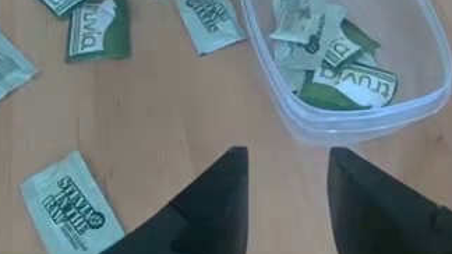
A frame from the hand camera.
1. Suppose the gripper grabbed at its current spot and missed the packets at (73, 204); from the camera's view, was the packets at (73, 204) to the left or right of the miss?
Left.
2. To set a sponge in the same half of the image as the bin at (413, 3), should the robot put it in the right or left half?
Right.
